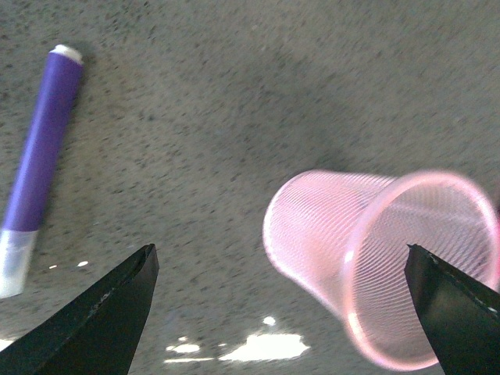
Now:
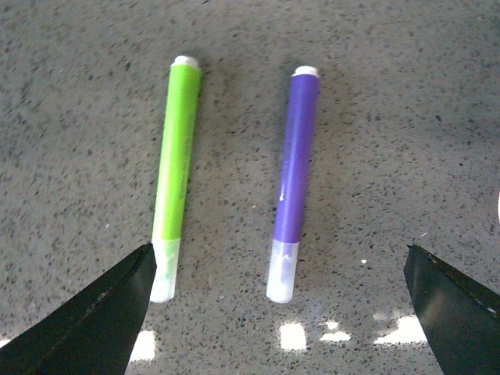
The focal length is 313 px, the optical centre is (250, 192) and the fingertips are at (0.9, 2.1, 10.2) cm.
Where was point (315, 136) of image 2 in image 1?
[76, 123]
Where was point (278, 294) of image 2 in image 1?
out of view
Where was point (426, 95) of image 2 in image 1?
[204, 106]
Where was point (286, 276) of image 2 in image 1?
[11, 268]
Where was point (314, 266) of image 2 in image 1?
[59, 262]
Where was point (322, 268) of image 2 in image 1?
[68, 264]
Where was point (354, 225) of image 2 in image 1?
[112, 223]
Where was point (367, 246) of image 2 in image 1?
[125, 247]
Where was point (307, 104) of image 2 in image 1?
[56, 85]
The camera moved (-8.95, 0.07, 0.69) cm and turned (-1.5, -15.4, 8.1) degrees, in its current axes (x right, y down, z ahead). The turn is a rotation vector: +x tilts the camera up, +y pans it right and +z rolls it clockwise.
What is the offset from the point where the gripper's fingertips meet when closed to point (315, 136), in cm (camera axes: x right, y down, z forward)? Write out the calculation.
In image 1: (76, 123)
Lens distortion: small
Without the rotation = (76, 123) rotated by (1.5, 15.4, -8.1) degrees = (166, 139)
Parallax in x = 166 - 315 = -149 px
Pixels from centre = 166 - 250 = -84 px
Depth = (focal length × move right - pixels from centre × move ahead) / parallax = (313 × (-8.95) - (-84) × 0.69) / (-149) = (-2801.35 - (-57.96)) / (-149) = -2743.39 / (-149) = 18.4 cm
Right of the camera = (x - centre x) × depth / focal length = (315 - 250) × 18.4 / 313 = 3.8 cm
Down from the camera = (y - centre y) × depth / focal length = (136 - 192) × 18.4 / 313 = -3.3 cm
From the fingertips = (right, down, depth) - fingertips = (3.8, -3.3, 18.4) - (0.9, 2.1, 10.2) = (2.9, -5.4, 8.2) cm
Between the fingers? no
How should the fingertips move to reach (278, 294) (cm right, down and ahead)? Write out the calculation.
In image 1: out of view, so can't triangulate
Depth ≈ 17.5 cm
Right of the camera = (x - centre x) × depth / focal length = (278 - 250) × 17.5 / 313 = 1.6 cm
Down from the camera = (y - centre y) × depth / focal length = (294 - 192) × 17.5 / 313 = 5.7 cm
From the fingertips = (right, down, depth) - fingertips = (1.6, 5.7, 17.5) - (0.9, 2.1, 10.2) = (0.7, 3.6, 7.3) cm
Between the fingers? no
